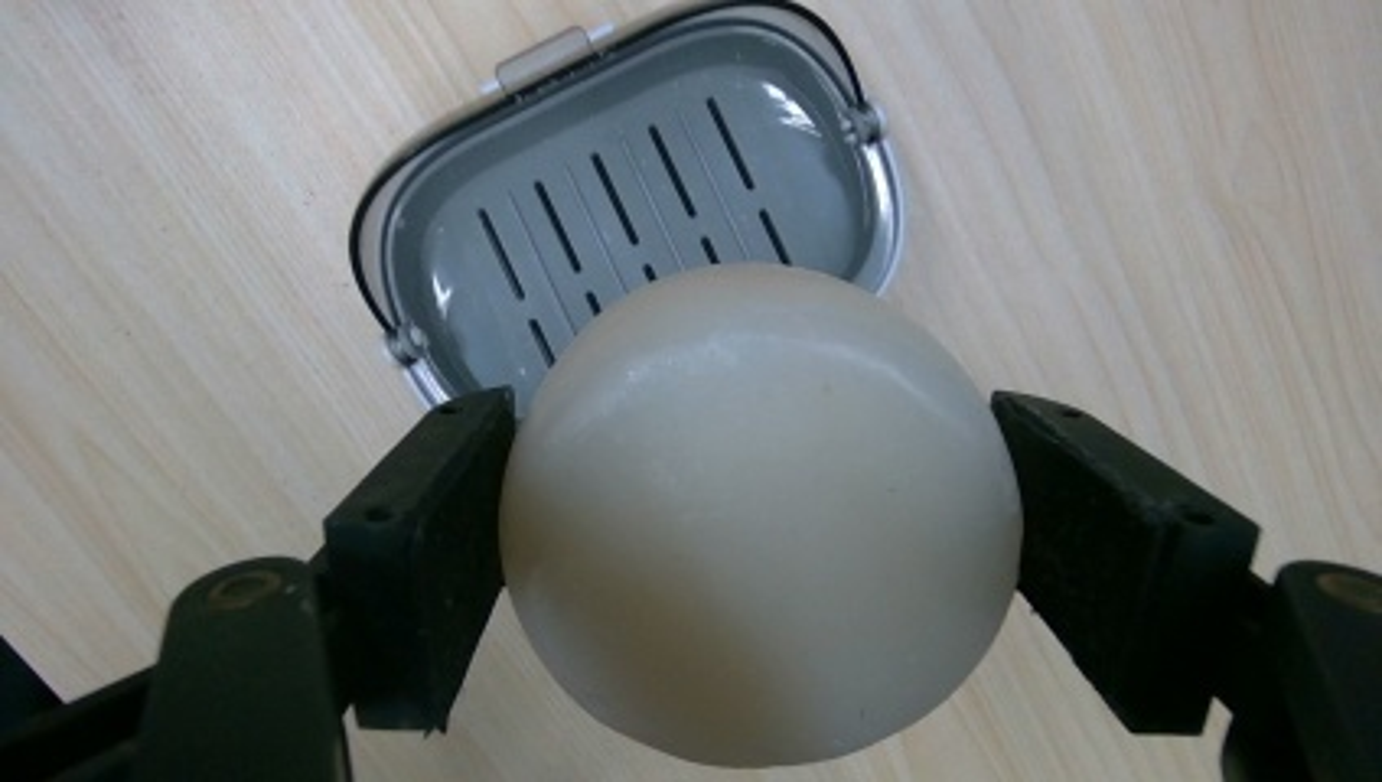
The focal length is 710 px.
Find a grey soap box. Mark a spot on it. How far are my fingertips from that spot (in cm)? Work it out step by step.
Where the fingertips would meet: at (745, 431), depth ≈ 11.2 cm
Grey soap box: at (669, 148), depth ≈ 19.5 cm
Forward = object depth - fingertip depth = 19.5 - 11.2 = 8.3 cm
Right of the fingertips ≈ -1.4 cm
Down from the fingertips ≈ -7.3 cm
Straight-line distance = √(forward² + right² + down²) = √(8.3² + (-1.4)² + (-7.3)²) = 11.1 cm
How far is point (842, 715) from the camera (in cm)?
8.1
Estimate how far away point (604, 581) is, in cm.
7.9
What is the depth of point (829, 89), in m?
0.192
